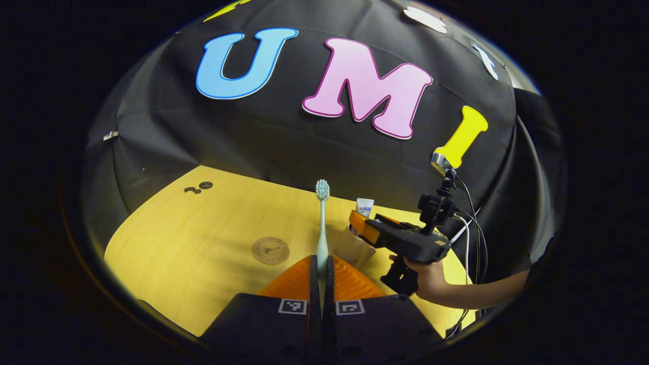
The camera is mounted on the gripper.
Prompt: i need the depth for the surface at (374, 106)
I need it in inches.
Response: The range from the camera to the surface at (374, 106) is 16.0 inches.

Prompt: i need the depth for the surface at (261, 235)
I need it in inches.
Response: The range from the camera to the surface at (261, 235) is 14.4 inches.

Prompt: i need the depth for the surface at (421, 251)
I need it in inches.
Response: The range from the camera to the surface at (421, 251) is 6.1 inches.

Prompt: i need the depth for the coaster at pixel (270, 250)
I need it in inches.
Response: The range from the camera to the coaster at pixel (270, 250) is 13.1 inches.

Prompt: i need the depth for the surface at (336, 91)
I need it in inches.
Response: The range from the camera to the surface at (336, 91) is 14.9 inches.

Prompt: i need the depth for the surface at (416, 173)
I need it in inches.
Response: The range from the camera to the surface at (416, 173) is 21.8 inches.

